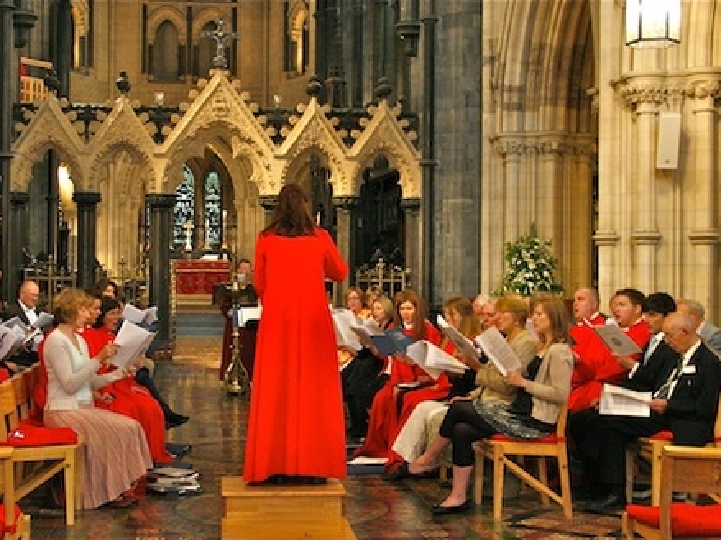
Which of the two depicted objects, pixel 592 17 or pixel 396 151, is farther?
pixel 396 151

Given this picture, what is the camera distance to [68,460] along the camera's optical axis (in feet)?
24.4

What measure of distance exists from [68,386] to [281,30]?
28286 mm

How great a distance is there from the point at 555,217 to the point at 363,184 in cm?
753

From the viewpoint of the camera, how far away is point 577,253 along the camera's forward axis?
1807 centimetres

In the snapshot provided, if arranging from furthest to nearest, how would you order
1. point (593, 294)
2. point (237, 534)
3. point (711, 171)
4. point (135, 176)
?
1. point (135, 176)
2. point (711, 171)
3. point (593, 294)
4. point (237, 534)

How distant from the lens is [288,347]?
6395 millimetres

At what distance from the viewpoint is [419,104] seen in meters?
20.0

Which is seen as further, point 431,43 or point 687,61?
point 431,43

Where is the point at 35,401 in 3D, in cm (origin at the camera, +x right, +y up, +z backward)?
(-201, -81, -823)

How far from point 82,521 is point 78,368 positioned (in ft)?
2.87

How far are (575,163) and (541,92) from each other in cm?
104

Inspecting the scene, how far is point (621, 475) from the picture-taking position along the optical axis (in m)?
7.97

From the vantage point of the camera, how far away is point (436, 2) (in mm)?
19763

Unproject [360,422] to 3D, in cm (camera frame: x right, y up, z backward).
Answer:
(0, -129, -1133)

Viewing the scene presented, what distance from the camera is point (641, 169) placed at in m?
12.9

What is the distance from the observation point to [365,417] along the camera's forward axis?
36.9 ft

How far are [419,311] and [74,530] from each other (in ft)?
11.2

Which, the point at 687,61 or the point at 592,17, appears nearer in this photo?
the point at 687,61

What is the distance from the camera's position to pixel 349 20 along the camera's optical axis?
2751cm

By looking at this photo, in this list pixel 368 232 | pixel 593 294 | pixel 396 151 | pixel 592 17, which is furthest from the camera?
pixel 368 232

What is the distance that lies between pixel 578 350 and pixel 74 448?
342 centimetres

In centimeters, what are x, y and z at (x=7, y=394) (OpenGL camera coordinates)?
(-185, -65, -699)
